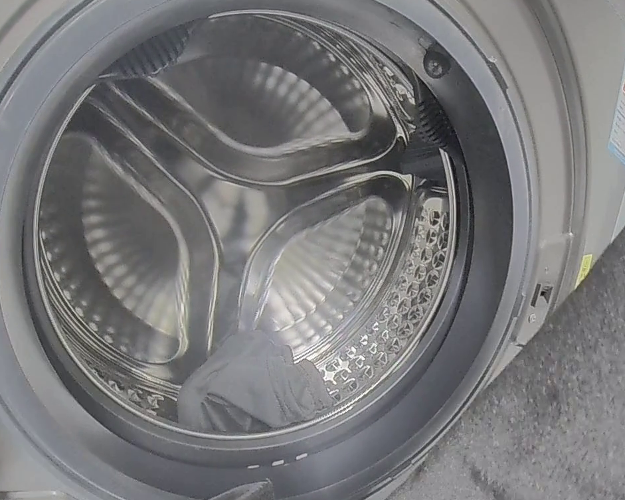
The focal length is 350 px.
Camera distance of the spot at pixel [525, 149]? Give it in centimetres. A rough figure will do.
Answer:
I'd say 19 centimetres.
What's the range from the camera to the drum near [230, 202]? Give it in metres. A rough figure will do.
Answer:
I'd estimate 0.42 metres.
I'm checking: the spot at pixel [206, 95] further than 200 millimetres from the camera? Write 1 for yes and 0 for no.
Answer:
1
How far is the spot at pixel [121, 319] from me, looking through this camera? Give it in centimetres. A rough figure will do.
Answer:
Maybe 41 centimetres.
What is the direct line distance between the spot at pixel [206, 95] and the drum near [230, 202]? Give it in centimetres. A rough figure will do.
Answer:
Estimated: 12 centimetres.
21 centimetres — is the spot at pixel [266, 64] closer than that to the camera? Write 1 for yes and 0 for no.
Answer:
0
